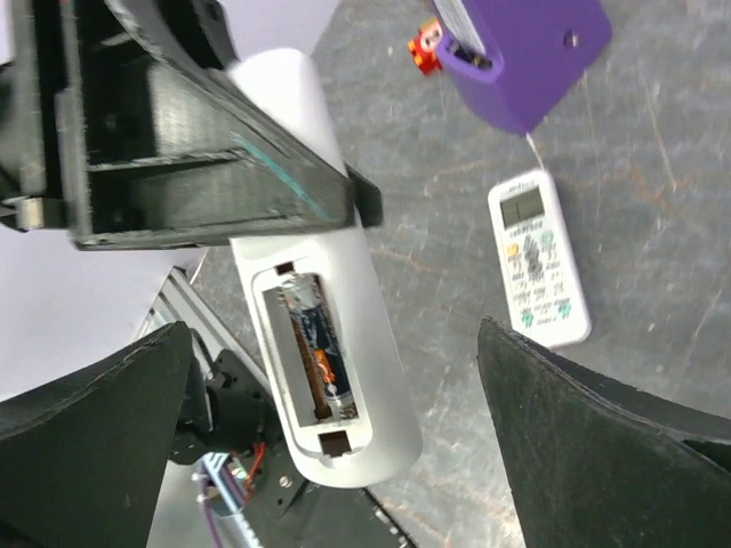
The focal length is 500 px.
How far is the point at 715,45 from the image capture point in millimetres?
344

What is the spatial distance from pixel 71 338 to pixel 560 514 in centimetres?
72.5

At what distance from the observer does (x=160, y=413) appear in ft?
0.395

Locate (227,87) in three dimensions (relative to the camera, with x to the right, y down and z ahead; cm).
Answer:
(-4.1, -5.6, 14.6)

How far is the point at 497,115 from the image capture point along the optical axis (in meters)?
0.410

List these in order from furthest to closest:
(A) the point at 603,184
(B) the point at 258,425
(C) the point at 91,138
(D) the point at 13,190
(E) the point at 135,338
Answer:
(E) the point at 135,338 → (B) the point at 258,425 → (A) the point at 603,184 → (D) the point at 13,190 → (C) the point at 91,138

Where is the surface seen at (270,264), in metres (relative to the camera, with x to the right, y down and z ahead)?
(-0.030, -0.003, 0.154)

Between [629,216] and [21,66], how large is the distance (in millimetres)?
350

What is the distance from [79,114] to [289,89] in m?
0.064

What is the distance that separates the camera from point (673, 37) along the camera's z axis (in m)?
0.363

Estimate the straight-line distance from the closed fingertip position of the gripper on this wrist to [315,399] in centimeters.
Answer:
2.4

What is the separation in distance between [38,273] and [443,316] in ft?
1.703

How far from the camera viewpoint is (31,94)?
0.481ft

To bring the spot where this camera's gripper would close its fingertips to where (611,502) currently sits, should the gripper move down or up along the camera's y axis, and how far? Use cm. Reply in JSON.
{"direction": "down", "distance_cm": 1.8}

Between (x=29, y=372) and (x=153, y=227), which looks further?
(x=29, y=372)

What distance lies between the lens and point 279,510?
44.9 centimetres

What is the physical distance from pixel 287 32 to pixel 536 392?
0.677 m

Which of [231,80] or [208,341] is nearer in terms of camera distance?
[231,80]

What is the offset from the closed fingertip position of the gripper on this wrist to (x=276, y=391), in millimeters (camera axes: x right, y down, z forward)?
(-19, 21, 10)

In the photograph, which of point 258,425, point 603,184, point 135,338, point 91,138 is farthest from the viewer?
point 135,338

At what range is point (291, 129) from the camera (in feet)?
0.493

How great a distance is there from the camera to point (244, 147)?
144 millimetres

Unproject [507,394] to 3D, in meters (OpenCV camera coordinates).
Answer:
(0.035, 0.030, 0.125)

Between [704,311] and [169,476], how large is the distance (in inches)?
21.97

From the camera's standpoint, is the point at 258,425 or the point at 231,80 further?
the point at 258,425

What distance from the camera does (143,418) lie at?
0.363 feet

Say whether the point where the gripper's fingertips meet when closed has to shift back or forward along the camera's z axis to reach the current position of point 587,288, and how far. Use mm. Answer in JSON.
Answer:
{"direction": "forward", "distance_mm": 199}
